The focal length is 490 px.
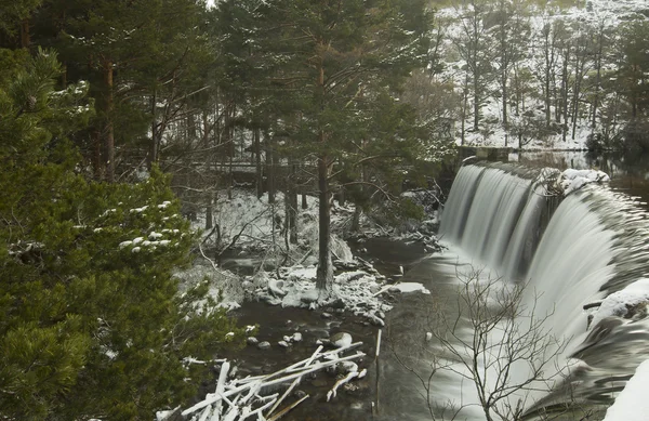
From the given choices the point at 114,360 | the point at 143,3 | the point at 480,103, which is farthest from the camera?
the point at 480,103

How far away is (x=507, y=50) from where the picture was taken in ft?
147

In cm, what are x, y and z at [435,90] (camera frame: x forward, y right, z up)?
(2861, 642, 696)

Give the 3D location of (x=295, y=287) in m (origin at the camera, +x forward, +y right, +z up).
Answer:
(16.78, -0.97, -2.61)

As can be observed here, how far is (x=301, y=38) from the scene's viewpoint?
15.1m

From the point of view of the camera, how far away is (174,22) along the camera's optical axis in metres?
10.4

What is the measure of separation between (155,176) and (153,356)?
2.83 m

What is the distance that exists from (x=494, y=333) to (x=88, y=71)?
11995mm

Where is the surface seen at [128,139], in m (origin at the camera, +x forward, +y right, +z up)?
(10.74, -4.27, 1.55)

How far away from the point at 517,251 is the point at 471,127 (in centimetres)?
2418

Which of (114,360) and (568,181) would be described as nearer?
(114,360)

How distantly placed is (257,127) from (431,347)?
8875mm

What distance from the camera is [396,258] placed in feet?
71.6

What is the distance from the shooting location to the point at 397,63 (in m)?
15.0

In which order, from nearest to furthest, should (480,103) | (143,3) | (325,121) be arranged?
(143,3) → (325,121) → (480,103)

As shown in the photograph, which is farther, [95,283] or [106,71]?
[106,71]

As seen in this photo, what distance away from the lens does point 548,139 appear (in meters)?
35.8

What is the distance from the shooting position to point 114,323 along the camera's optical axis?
5754mm

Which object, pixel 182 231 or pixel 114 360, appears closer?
pixel 114 360

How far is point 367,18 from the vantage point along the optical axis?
47.2 ft

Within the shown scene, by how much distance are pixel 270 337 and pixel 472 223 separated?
12.7 metres

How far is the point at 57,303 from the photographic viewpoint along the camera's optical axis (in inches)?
184

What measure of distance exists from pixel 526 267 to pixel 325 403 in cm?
997
